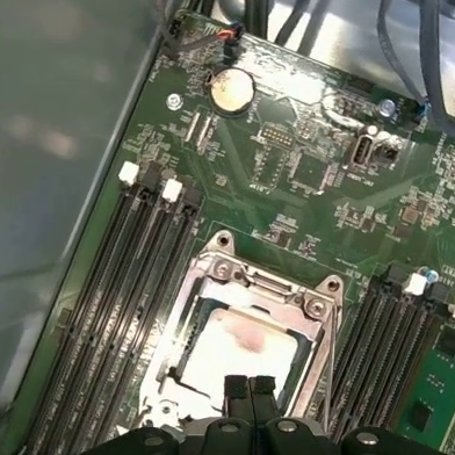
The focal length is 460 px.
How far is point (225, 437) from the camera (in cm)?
10.7
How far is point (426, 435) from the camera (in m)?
0.190
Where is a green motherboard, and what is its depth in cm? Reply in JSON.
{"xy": [330, 178], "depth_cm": 21.8}
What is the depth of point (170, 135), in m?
0.218
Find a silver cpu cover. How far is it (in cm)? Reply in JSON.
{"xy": [244, 320], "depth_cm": 20.9}
